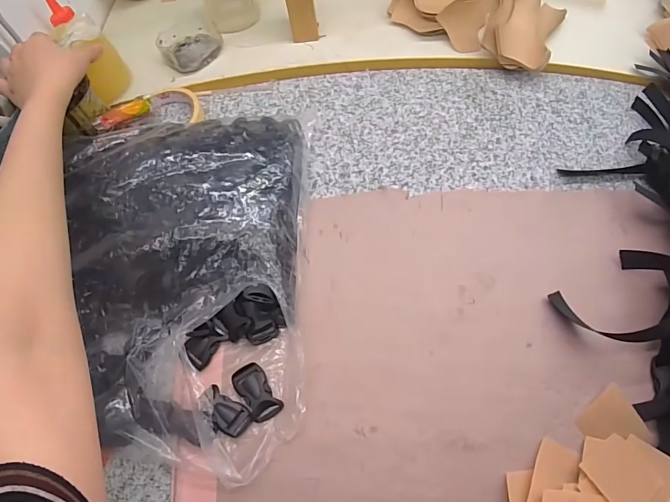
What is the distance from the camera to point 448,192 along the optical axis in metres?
0.402

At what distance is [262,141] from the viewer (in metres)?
0.378

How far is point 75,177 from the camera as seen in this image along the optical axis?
370mm

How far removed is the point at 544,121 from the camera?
435 millimetres

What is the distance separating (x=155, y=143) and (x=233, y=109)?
0.117m

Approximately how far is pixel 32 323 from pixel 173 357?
0.509 feet

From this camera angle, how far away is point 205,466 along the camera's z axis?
29.0 centimetres

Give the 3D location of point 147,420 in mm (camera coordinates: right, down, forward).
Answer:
(-149, 134, 309)

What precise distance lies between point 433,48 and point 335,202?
0.233 metres

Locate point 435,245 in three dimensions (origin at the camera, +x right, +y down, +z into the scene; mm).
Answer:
(89, -7, 383)

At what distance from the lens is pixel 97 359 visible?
0.319 metres

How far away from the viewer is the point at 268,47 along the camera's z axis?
1.582 feet

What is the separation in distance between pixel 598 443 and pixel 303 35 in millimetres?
505

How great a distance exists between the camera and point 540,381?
1.081ft

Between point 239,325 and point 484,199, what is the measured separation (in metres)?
0.251

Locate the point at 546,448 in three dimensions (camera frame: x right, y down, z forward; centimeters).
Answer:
(17.6, 15.1, 29.8)

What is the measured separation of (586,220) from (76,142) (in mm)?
513

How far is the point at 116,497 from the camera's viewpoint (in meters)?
0.302
